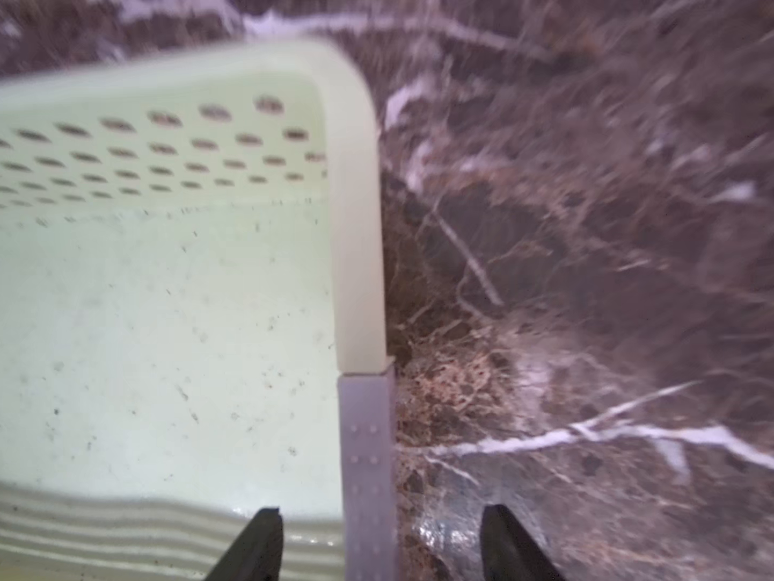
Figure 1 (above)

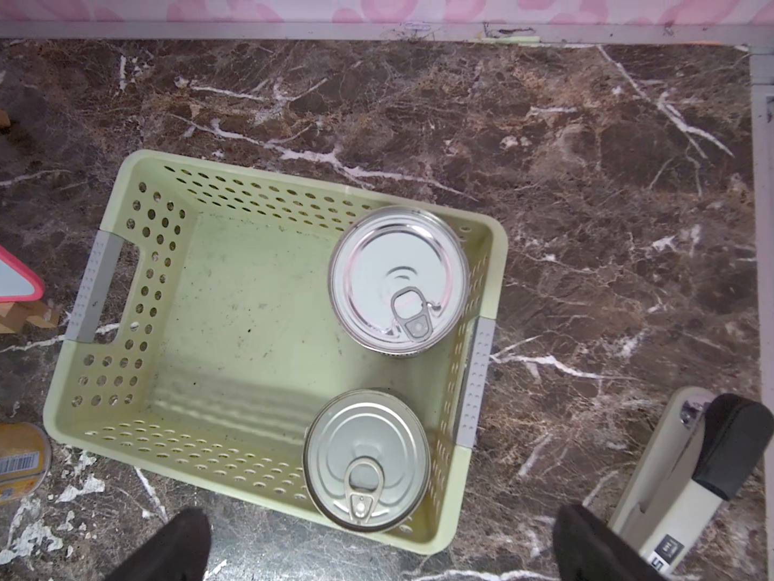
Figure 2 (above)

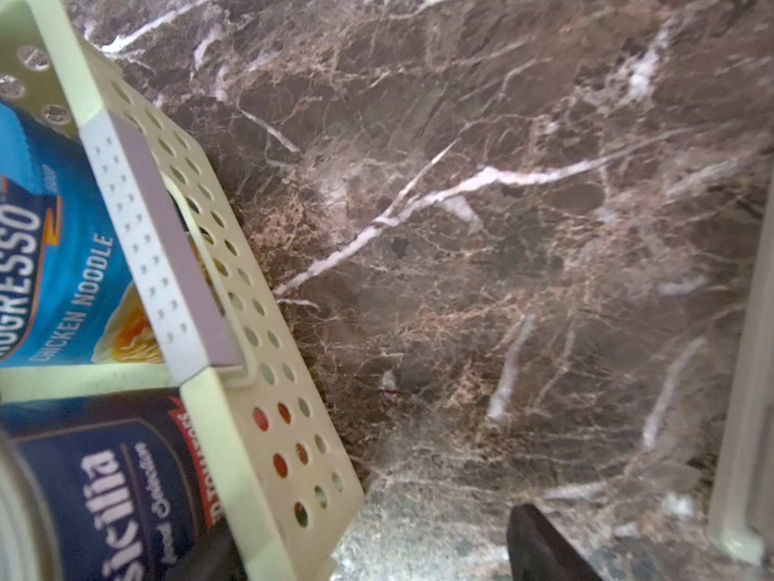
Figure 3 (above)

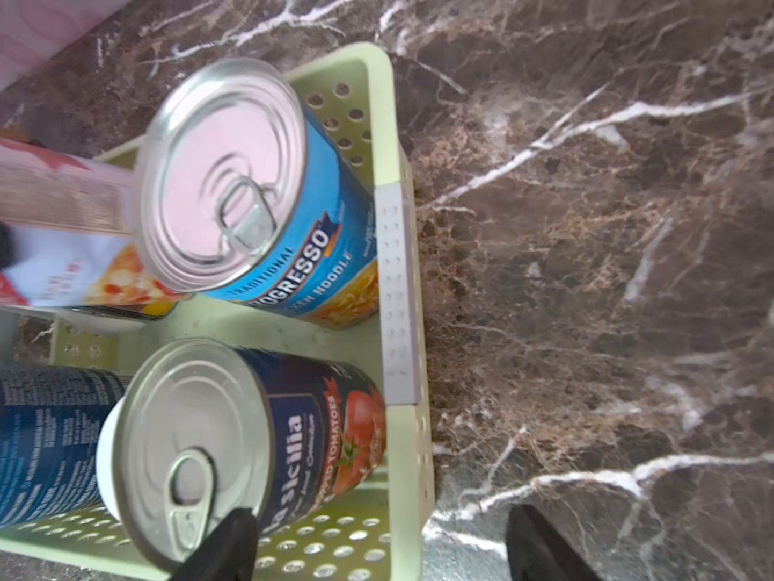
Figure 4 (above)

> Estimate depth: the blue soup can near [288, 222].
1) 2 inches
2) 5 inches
2)
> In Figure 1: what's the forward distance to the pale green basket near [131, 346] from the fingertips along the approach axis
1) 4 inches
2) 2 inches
1)
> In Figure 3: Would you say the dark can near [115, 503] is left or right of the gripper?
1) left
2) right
1)
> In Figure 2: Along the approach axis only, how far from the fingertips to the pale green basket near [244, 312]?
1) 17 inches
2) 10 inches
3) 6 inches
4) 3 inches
2)
